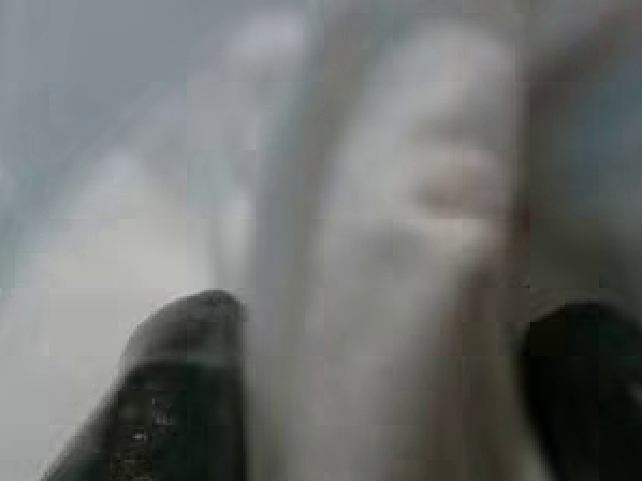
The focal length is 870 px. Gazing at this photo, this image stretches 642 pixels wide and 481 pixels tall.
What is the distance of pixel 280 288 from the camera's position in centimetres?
7.7

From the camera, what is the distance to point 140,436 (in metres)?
0.065

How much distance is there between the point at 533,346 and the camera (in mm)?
80

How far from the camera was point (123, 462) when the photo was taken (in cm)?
6.3

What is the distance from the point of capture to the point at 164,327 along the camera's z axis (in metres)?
0.077

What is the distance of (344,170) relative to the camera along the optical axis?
7.6cm

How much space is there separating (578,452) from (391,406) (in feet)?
0.055

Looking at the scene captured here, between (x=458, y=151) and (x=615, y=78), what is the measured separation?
2.6cm

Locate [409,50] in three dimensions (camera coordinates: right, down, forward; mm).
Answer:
(8, -17, 79)

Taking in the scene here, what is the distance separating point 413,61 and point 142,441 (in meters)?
0.040

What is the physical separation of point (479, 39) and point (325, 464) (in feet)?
0.128

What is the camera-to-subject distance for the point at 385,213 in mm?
72

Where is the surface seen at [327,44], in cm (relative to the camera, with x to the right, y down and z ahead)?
(0.1, -1.8, 8.2)

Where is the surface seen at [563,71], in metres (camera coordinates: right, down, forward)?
(0.024, -0.016, 0.088)

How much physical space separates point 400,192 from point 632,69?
3.4 centimetres

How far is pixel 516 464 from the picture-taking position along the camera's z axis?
3.01 inches

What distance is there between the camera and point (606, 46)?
89 millimetres

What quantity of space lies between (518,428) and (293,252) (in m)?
0.025
